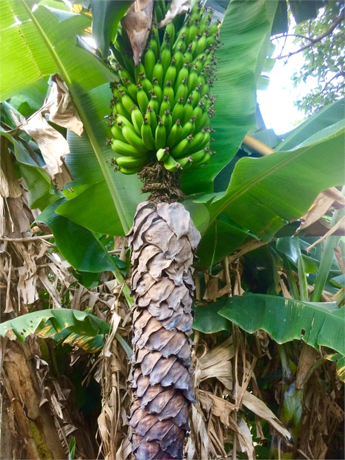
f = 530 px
How far away does the green banana leaf at [78, 242] sit from the point where this was shot (m)? Leave out the unit.

2.18

Give the 3D distance separating the green banana leaf at [78, 242] and the green banana at [125, 149]. I need it in m. Leave out the unit.

0.57

Can you tell how far the green banana at [125, 149] is from the camera (m)? Leave out the unit.

1.78

The brown dried leaf at [50, 148] is how far from the camera (m)? Leave out the unit.

1.84

Estimate depth: point [79, 168]. I need it in m. Leave out the unit.

2.00

Find the distance between point [79, 256] and the camera. I need it in m. Leave out the unit.

2.18

